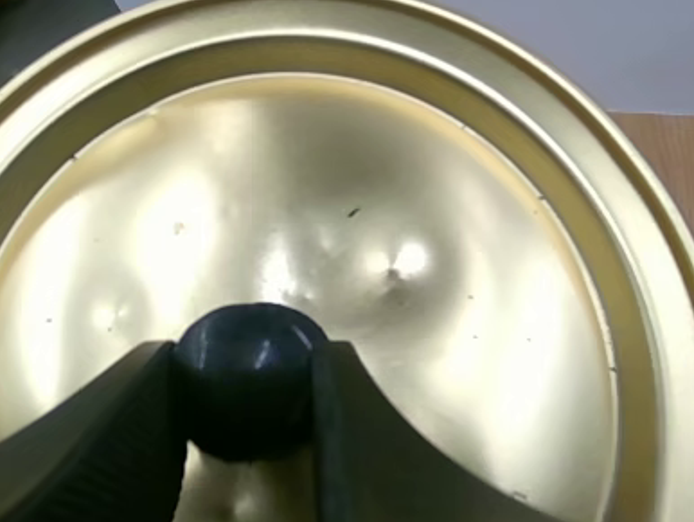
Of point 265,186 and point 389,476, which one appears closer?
point 389,476

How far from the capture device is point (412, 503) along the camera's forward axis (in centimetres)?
6.6

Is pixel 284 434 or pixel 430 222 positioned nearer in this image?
pixel 284 434

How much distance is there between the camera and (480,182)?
0.142 metres

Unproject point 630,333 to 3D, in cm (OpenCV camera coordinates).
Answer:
(5.2, 1.3, 13.1)

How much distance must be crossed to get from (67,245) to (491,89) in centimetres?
9.3

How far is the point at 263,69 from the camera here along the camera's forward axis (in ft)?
0.488

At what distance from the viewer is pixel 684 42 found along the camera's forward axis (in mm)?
489

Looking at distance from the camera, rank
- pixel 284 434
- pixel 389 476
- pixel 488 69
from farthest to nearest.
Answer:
1. pixel 488 69
2. pixel 284 434
3. pixel 389 476

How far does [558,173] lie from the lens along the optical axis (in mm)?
136

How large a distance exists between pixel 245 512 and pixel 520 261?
0.070 metres

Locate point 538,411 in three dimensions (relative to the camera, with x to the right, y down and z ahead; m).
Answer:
(0.035, 0.027, 0.133)

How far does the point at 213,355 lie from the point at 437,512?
61mm

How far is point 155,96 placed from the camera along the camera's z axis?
5.86 inches

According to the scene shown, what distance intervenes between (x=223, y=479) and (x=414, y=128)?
0.078 m

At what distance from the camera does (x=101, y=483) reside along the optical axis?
87mm

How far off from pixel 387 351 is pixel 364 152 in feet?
0.134

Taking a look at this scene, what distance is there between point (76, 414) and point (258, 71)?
0.280 feet

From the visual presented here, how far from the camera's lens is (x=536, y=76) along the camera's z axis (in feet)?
0.453

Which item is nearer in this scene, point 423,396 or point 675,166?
point 423,396

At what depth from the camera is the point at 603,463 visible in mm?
131

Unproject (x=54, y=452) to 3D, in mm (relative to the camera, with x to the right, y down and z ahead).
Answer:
(-33, 22, 81)

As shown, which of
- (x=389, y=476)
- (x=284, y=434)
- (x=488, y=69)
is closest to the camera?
(x=389, y=476)
